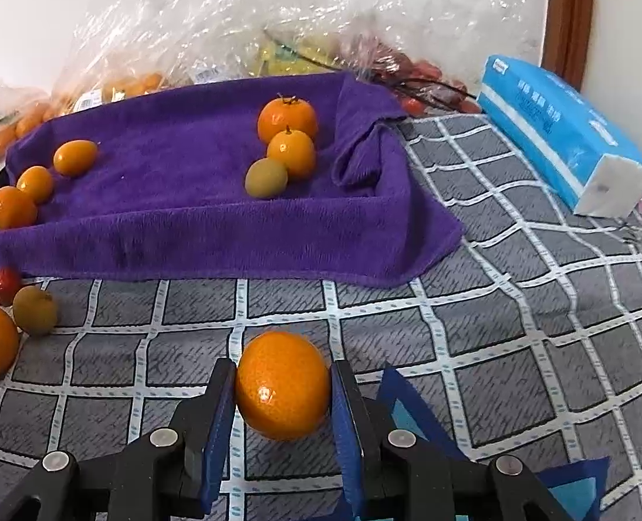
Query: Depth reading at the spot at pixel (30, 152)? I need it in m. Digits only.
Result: 0.261
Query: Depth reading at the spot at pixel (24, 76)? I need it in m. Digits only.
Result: 0.365
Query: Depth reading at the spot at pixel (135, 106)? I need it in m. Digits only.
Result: 0.298
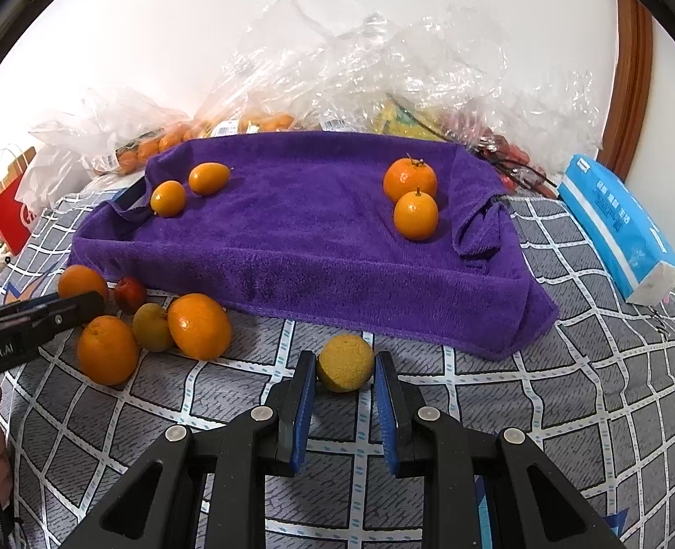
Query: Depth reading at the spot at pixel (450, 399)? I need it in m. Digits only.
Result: 0.115
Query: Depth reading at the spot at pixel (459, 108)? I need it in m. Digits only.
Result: 0.252
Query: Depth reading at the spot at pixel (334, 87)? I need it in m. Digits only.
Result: 0.311
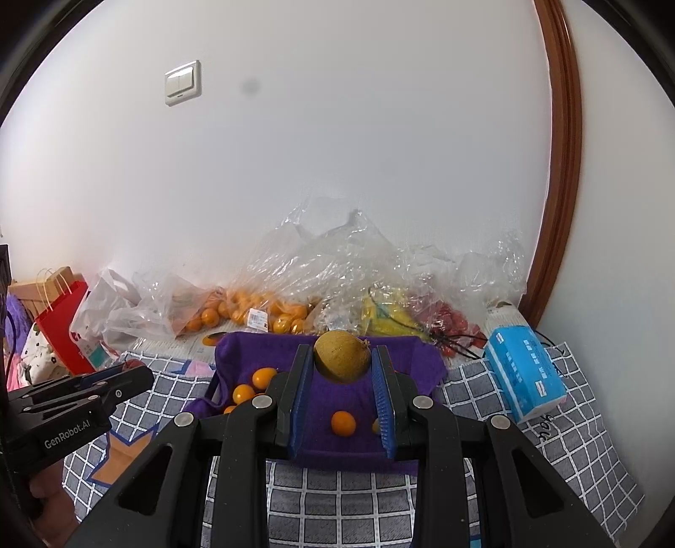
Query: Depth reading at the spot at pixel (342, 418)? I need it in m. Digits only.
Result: 0.305
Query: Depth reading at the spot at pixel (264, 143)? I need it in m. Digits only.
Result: 0.412
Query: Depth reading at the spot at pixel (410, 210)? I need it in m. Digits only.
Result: 0.476
